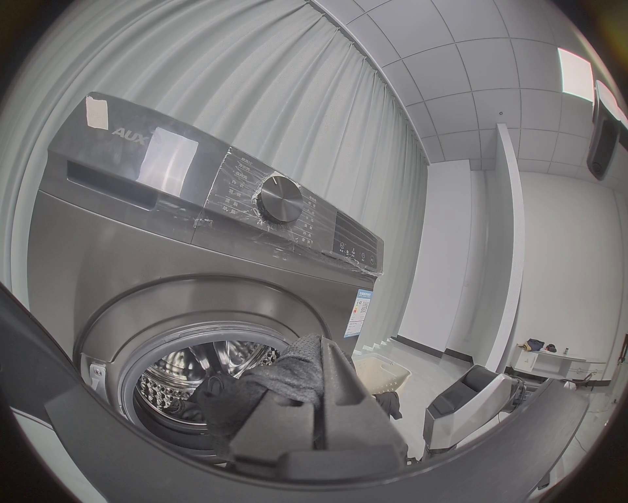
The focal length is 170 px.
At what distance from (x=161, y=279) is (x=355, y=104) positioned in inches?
63.05

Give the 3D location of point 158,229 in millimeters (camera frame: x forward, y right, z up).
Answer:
(130, -152, 20)

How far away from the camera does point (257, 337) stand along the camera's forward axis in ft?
0.708

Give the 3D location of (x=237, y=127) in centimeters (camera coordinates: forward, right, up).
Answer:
(61.4, -33.7, 54.5)

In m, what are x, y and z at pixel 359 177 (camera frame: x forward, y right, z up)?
(1.153, 0.333, 0.533)

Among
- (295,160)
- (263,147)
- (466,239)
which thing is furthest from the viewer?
(466,239)

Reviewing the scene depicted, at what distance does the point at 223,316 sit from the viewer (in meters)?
0.191

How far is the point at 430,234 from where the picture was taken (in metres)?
2.193

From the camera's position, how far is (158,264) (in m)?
0.134

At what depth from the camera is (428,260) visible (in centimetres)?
213.9

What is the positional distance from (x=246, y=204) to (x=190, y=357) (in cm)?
53.1

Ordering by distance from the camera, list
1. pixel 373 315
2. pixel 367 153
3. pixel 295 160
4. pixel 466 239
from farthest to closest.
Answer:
pixel 466 239 → pixel 373 315 → pixel 367 153 → pixel 295 160

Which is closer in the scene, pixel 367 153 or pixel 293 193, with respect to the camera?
pixel 293 193

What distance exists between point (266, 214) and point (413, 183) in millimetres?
2351

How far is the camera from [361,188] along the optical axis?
1.175 meters

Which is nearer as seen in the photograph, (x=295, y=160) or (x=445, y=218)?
(x=295, y=160)

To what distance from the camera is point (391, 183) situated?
148.3 centimetres

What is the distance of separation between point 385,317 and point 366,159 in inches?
64.03

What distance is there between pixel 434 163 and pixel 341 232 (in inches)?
130.21

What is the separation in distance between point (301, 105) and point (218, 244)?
1038mm

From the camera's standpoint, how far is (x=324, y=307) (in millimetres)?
288

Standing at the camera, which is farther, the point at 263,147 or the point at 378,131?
the point at 378,131

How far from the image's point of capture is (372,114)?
122.5 cm
